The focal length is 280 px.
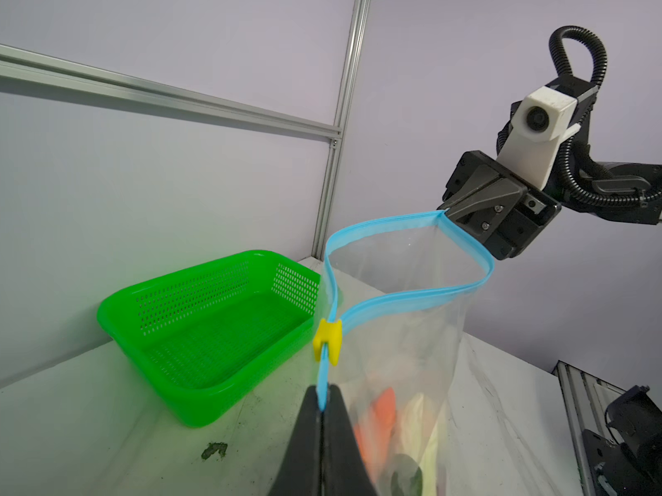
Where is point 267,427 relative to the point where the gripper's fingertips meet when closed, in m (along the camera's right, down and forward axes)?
(-0.089, 0.192, 0.308)

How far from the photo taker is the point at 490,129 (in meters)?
0.682

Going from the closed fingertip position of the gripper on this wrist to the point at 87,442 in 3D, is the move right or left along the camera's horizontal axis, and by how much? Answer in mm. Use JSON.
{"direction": "left", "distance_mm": 296}

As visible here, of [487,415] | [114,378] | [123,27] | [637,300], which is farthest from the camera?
[637,300]

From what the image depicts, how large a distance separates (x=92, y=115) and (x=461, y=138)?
74.9cm

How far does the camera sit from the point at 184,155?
1.652ft

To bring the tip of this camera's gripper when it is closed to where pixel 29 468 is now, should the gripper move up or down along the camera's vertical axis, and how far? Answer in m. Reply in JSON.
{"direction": "down", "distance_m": 0.179}

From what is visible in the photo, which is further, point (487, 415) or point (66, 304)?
point (487, 415)

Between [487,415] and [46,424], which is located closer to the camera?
[46,424]

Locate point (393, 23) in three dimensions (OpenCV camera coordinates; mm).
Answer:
(166, -558, 739)

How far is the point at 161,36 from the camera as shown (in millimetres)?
409

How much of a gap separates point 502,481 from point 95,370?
0.620 metres

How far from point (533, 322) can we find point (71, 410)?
3.025 feet

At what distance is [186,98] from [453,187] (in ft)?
1.427

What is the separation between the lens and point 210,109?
0.491 metres

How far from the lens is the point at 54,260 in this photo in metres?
0.396

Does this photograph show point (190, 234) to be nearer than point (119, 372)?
No

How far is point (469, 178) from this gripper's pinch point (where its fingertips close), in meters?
0.254

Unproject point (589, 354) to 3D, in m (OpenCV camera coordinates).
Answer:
(0.606, 0.232, 0.672)

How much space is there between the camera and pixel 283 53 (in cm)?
60.9

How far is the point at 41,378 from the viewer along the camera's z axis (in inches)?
15.40

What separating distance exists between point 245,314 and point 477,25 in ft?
2.676

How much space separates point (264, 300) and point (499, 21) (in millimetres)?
802

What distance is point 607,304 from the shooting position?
63.8 cm

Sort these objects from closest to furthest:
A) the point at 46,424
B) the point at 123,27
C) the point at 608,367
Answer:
1. the point at 46,424
2. the point at 123,27
3. the point at 608,367

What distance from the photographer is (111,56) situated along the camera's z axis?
1.210ft

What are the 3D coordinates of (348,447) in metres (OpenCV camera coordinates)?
(0.004, 0.045, 0.069)
